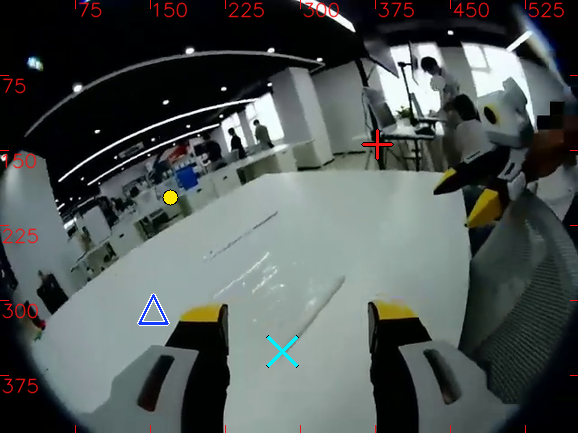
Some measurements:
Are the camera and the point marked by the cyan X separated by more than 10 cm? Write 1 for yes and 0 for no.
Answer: 1
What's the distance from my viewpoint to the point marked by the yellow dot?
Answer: I'd say 212.5 cm.
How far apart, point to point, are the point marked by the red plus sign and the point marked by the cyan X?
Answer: It's about 104.6 cm.
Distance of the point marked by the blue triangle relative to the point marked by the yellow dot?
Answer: Roughly 225.8 cm in a straight line.
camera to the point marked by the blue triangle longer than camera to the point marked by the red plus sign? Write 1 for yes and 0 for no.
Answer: 0
